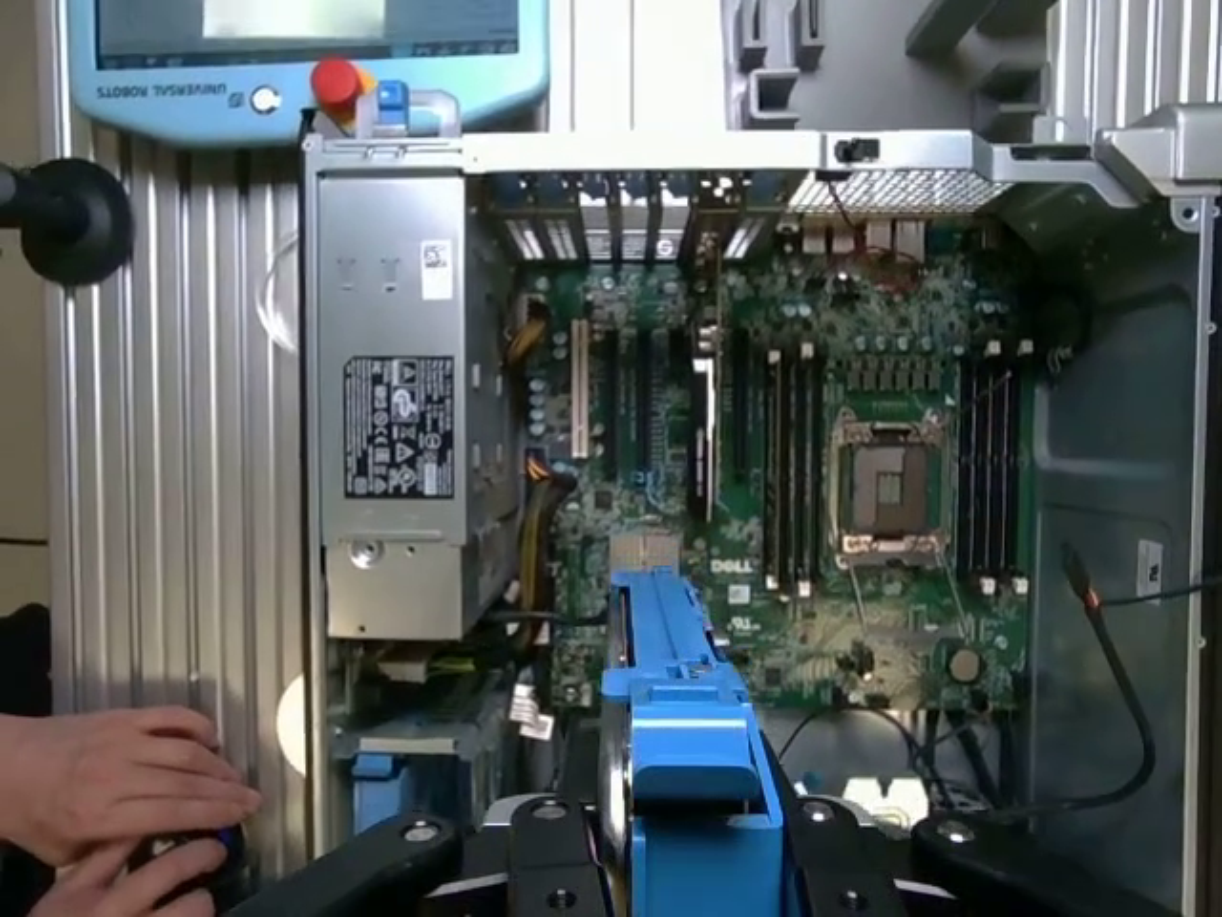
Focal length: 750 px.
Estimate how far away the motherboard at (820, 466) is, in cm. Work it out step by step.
Real size ≈ 31.8 cm
Endpoints: (529, 466), (1030, 466)
Apparent size = 1030 − 529 = 501 px
Depth = focal length × real size / apparent size = 750 × 31.8 / 501 = 47.6 cm
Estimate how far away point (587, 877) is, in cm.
8.4
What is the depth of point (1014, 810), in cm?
41.2
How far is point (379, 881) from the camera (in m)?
0.085
